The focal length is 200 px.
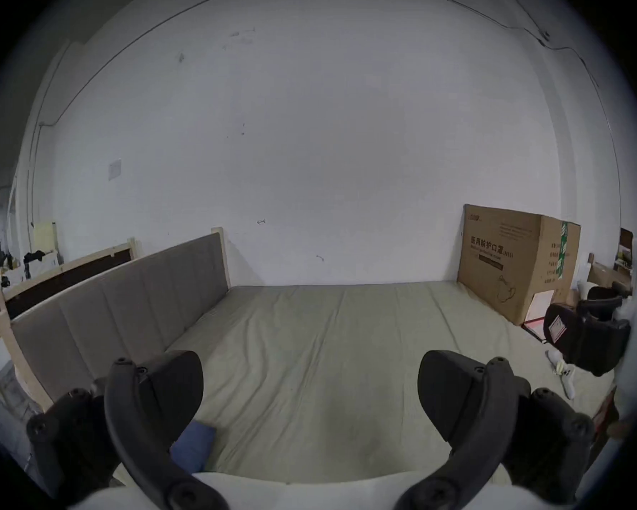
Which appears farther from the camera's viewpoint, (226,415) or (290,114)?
(290,114)

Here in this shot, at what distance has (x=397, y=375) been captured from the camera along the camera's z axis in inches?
19.59

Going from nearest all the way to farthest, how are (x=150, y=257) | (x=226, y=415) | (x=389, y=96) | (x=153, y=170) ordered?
(x=226, y=415)
(x=150, y=257)
(x=389, y=96)
(x=153, y=170)

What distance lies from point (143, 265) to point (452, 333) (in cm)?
116.8

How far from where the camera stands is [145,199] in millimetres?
1130

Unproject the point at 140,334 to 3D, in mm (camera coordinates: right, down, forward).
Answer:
(-591, 264, 469)

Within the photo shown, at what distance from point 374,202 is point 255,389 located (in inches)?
40.46

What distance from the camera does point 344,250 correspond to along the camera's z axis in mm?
1157

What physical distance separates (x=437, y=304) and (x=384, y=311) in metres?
0.30

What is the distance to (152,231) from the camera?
118.9 centimetres

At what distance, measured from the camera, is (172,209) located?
1.14 metres

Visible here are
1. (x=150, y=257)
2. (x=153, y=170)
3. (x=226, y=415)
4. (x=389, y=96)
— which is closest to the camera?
(x=226, y=415)

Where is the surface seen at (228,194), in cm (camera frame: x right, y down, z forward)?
(-53.2, -36.6, 110.6)

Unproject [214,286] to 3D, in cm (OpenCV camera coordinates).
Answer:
(-56.5, 17.1, 100.5)

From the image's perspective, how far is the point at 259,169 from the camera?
1064 mm

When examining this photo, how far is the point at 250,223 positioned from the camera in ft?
3.76

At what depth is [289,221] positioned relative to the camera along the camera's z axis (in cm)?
113.3

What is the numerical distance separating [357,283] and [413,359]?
2.212 ft

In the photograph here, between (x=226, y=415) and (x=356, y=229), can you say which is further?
(x=356, y=229)

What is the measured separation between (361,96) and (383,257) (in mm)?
962

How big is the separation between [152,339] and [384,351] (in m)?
0.81

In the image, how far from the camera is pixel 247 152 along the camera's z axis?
3.411 feet

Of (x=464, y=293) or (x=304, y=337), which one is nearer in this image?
(x=304, y=337)
